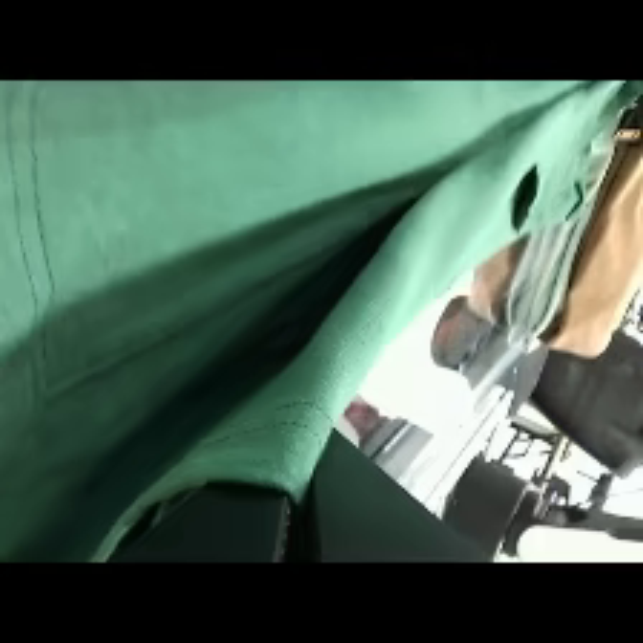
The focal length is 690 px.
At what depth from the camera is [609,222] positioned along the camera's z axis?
76.6 cm

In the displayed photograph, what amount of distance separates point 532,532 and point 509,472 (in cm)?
7.7

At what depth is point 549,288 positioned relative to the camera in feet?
2.739

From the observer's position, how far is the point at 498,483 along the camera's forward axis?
2.582 feet

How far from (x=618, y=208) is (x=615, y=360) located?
1.306 meters

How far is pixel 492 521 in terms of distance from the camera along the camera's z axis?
77.0 centimetres

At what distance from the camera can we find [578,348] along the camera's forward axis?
87.4 centimetres

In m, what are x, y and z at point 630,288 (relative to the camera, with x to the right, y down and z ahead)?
(0.398, -0.053, 0.829)

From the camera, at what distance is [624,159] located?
2.376 ft

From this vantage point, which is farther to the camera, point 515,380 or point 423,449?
point 515,380

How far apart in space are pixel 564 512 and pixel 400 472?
27.0 cm

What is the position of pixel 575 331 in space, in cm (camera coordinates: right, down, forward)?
(34.2, -0.1, 85.6)

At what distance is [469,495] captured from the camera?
2.582 ft

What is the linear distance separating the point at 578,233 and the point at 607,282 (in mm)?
76

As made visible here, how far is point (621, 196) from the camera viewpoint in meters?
0.749

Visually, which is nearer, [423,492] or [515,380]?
[423,492]

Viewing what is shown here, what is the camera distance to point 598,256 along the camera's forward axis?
2.608 ft

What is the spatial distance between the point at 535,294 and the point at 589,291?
6.2 centimetres

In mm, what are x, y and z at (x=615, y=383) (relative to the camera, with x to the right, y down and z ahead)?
(893, 144, 1947)

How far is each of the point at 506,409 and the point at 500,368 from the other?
0.409 ft
